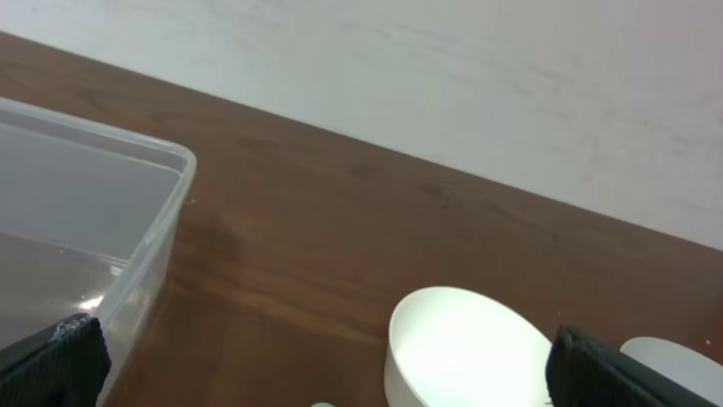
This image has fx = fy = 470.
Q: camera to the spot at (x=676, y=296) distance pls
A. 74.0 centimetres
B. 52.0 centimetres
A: B
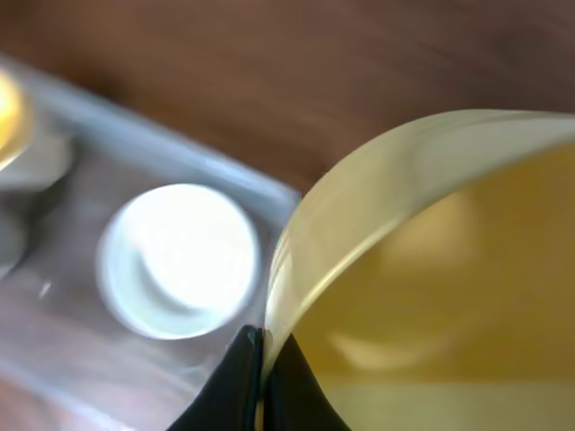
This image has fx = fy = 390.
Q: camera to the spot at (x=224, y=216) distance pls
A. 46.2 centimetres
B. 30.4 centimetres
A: B
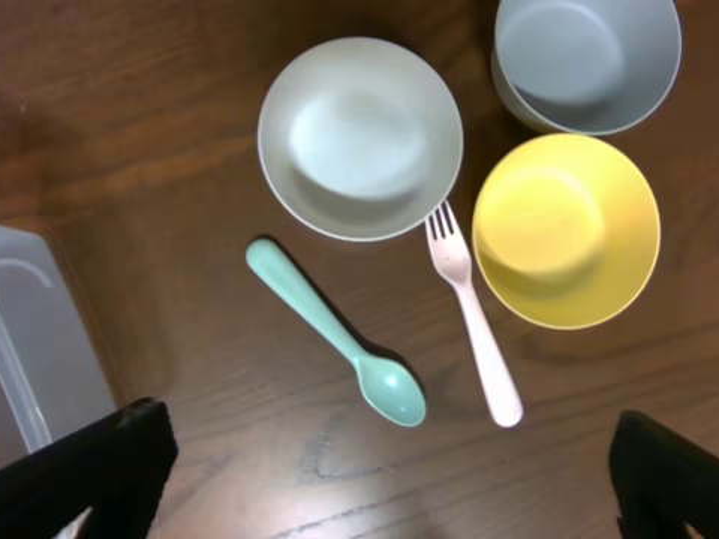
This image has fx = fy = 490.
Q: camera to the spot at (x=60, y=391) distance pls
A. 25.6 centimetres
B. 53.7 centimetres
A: A
